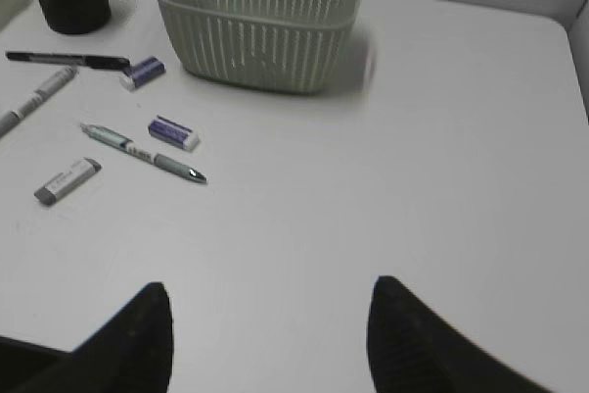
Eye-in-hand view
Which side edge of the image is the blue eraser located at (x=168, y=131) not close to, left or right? Right.
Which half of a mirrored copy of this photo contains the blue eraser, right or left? Right.
